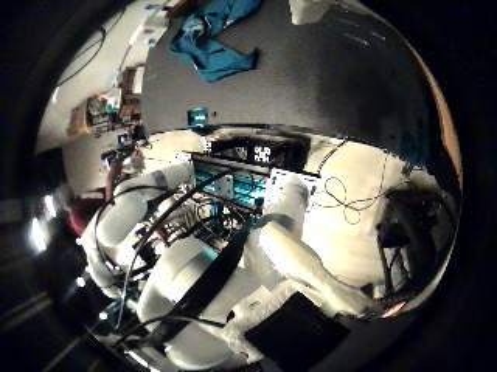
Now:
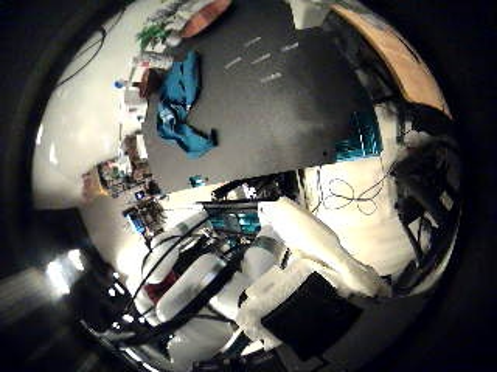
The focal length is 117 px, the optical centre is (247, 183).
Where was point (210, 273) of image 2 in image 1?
[196, 266]
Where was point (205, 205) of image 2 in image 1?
[194, 156]
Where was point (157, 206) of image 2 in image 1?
[137, 154]
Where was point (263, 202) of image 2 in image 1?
[280, 169]
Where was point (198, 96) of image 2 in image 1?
[247, 18]
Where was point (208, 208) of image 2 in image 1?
[198, 160]
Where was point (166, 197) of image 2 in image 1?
[150, 145]
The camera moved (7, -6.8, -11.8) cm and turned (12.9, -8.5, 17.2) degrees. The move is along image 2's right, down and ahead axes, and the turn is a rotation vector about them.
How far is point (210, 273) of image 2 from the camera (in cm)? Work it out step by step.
Match in image 1: (196, 266)
Lens distortion: too large to triangulate
Depth ~ 20.9 cm
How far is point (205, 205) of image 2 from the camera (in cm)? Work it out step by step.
Match in image 1: (194, 156)
Lens distortion: small
Without the rotation = (194, 156) rotated by (-12.9, 8.5, -17.2) degrees = (213, 196)
Disparity in y = 196 - 205 = -9 px, too small to triangulate
Depth ~ 59.5 cm
